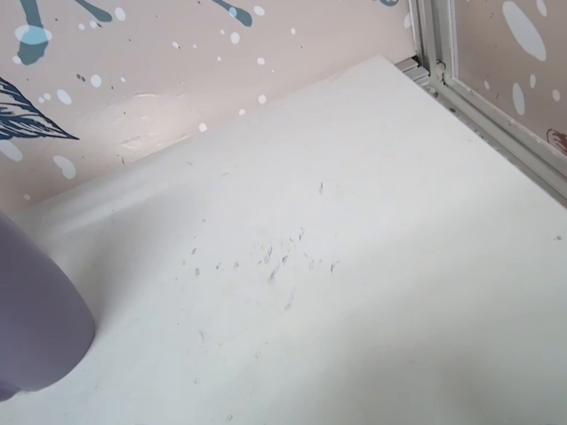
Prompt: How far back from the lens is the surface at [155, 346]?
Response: 0.28 meters from the camera.

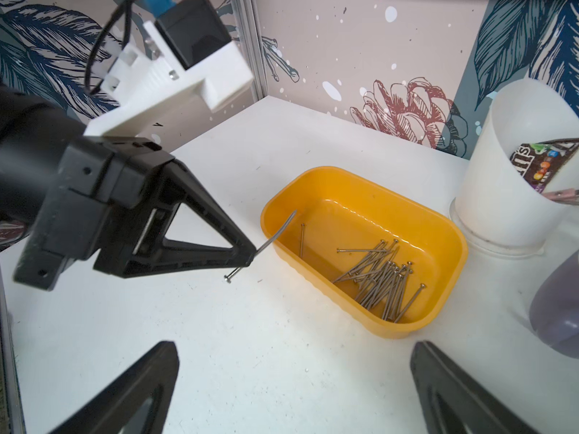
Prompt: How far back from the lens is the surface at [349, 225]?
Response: 0.39 meters from the camera.

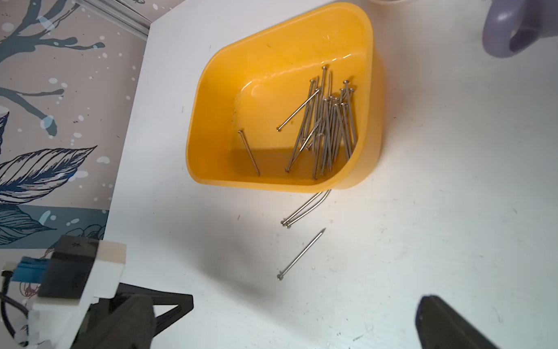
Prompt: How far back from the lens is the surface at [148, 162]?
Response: 0.55 meters from the camera.

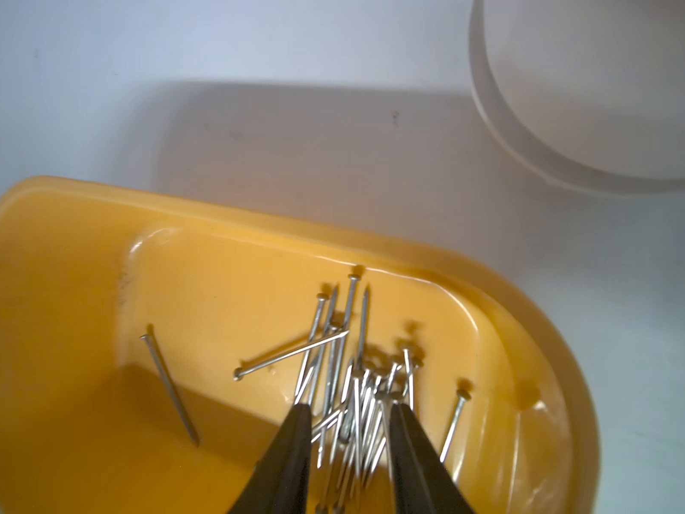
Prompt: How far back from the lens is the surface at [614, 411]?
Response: 0.12 meters from the camera.

